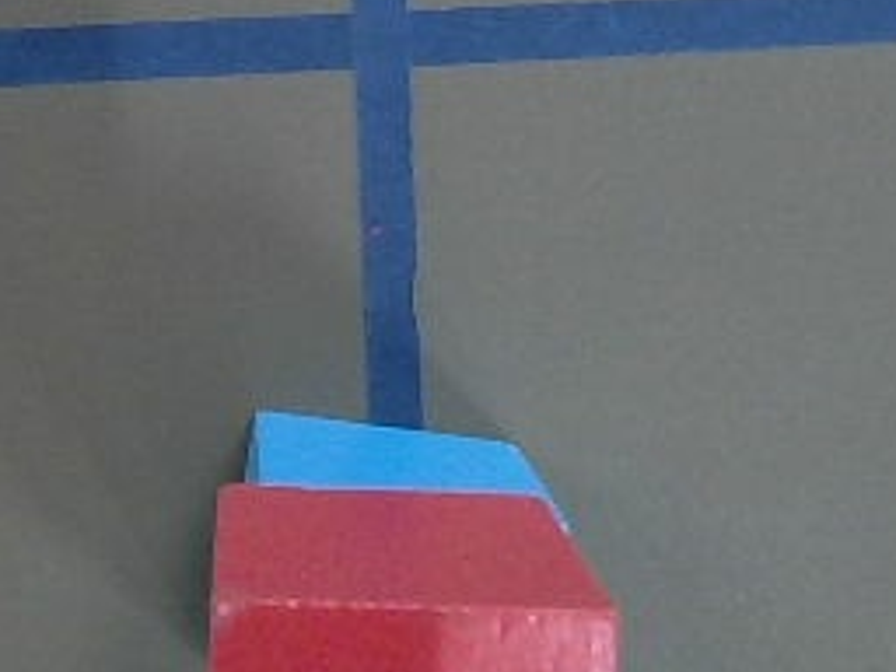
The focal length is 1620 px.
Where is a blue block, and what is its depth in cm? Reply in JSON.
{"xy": [299, 449], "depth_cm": 27.5}
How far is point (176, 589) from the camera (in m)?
0.294
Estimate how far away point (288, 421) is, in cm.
28.8
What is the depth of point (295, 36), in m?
0.285
